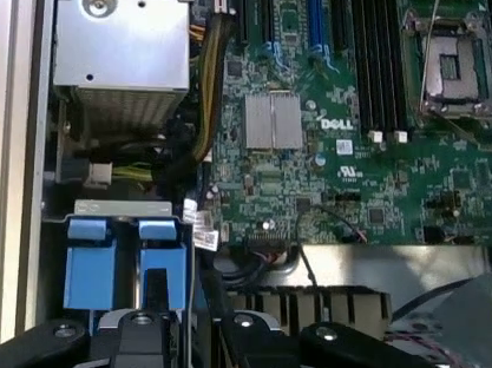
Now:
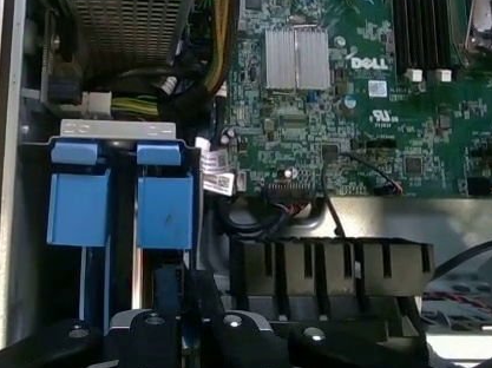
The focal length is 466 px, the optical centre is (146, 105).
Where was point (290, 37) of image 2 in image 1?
[267, 101]
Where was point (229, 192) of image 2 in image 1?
[214, 248]
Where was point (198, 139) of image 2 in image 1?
[187, 201]
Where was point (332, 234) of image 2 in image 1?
[305, 280]
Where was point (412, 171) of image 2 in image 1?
[375, 221]
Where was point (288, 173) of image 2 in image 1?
[266, 225]
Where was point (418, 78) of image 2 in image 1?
[379, 139]
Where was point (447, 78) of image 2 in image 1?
[404, 139]
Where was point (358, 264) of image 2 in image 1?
[326, 310]
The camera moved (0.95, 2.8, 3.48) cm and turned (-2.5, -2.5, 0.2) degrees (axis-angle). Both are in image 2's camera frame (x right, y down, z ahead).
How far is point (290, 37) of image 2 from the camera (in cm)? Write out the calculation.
Match in image 1: (267, 101)
Lens distortion: small
With the camera's turn undone = (267, 101) rotated by (2.5, 2.5, -0.2) degrees = (289, 80)
Shift in y = 80 - 37 = 43 px
Pixels from centre = 80 - 105 = -25 px
Depth = (focal length * move down - pixels from centre * move ahead) / shift = (466 * 2.8 - (-25) * 3.48) / 43 = (1304.8 - (-87)) / 43 = 1391.8 / 43 = 32.4 cm
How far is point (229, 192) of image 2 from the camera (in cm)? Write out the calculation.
Match in image 1: (214, 248)
Lens distortion: small
With the camera's turn undone = (214, 248) rotated by (2.5, 2.5, -0.2) degrees = (234, 227)
Shift in y = 227 - 192 = 35 px
Pixels from centre = 227 - 105 = 122 px
Depth = (focal length * move down - pixels from centre * move ahead) / shift = (466 * 2.8 - 122 * 3.48) / 35 = (1304.8 - 424.56) / 35 = 880.24 / 35 = 25.1 cm
